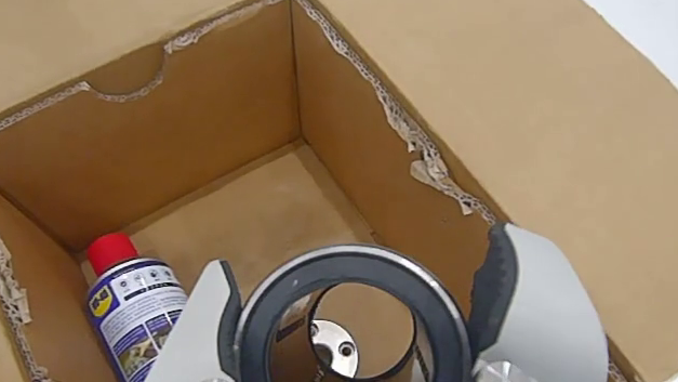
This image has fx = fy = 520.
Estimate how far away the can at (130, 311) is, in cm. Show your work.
True size ≈ 6.2 cm
Edge pixels: (94, 328), (182, 287)
Size in the image = √((182 - 94)² + (328 - 287)²) = 97 px
Distance = focal length · true size / size in the image = 520 · 6.2 / 97 = 33.2 cm
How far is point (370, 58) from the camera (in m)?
0.294
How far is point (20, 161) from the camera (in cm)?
31.3
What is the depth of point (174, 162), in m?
0.397
